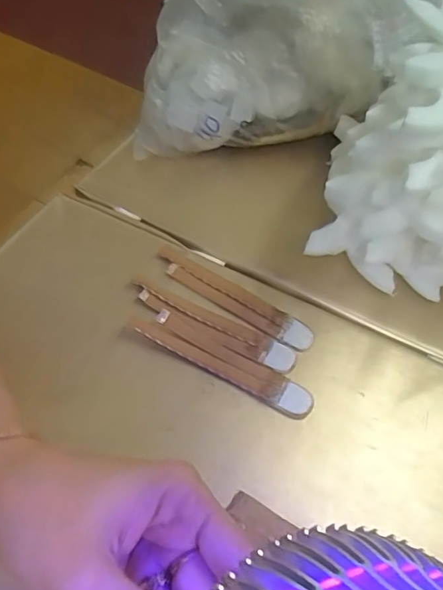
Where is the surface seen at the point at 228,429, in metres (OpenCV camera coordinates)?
(0.006, 0.101, 0.395)

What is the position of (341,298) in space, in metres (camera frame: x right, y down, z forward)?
(0.111, 0.003, 0.469)

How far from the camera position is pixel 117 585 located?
7.85 inches

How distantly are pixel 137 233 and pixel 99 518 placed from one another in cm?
31.0

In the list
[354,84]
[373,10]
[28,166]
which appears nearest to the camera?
[373,10]

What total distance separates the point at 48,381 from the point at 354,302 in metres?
0.27

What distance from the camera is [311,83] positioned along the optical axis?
508mm

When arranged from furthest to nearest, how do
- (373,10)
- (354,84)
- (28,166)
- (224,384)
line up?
(28,166), (354,84), (373,10), (224,384)

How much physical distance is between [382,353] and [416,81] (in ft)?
0.73

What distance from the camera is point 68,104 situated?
160.3 centimetres

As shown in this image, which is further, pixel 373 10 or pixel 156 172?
pixel 156 172

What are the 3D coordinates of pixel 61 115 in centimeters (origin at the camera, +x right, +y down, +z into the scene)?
(-48.9, -55.5, 160.0)

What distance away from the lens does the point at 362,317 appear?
1.506 ft

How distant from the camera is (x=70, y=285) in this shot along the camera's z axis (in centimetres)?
44.0

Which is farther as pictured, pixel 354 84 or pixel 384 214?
pixel 354 84

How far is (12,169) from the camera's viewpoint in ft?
5.23

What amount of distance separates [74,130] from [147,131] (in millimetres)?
1136

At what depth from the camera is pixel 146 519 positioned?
21.7 centimetres

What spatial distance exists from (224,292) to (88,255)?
123mm

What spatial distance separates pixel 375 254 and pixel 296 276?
0.249 feet

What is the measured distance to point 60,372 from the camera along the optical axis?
0.41 m

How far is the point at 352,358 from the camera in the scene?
0.43 metres

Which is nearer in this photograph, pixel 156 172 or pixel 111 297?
pixel 111 297
